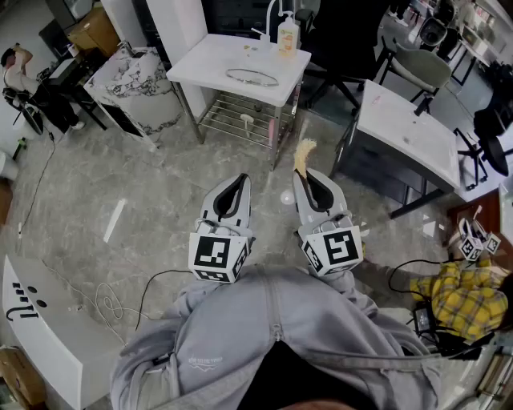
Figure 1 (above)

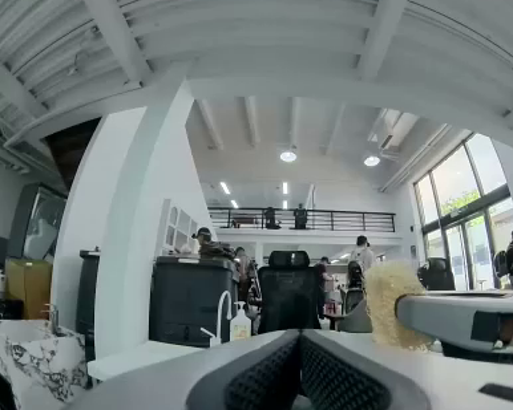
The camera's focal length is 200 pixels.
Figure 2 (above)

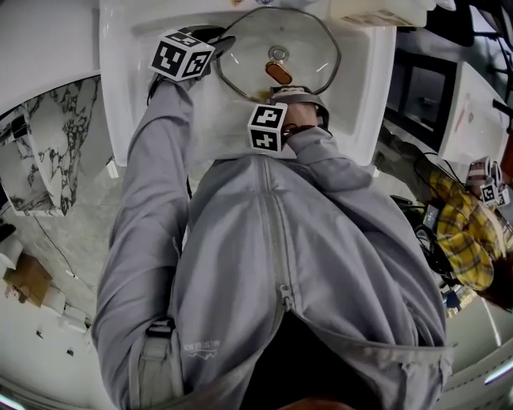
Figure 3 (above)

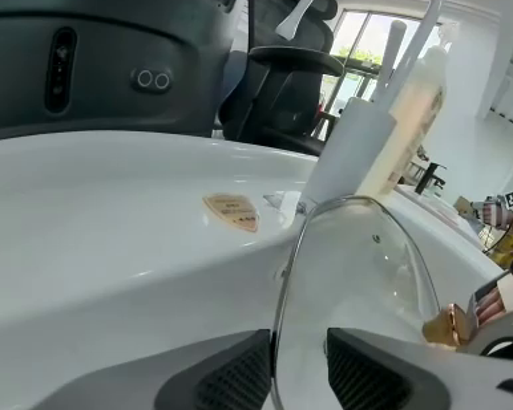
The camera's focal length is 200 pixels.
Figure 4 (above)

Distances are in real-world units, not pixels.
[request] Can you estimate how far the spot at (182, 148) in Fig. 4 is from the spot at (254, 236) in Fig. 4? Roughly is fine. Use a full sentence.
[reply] Between the spot at (254, 236) in Fig. 4 and the spot at (182, 148) in Fig. 4, the distance is 0.1 m.
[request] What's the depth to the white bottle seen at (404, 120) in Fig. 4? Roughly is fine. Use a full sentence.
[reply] Relative to the camera, the white bottle seen at (404, 120) in Fig. 4 sits at a depth of 0.2 m.
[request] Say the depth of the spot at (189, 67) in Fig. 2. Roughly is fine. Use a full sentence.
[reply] From the look of it, the spot at (189, 67) in Fig. 2 is 1.5 m from the camera.
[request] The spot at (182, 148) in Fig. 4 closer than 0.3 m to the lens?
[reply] Yes.
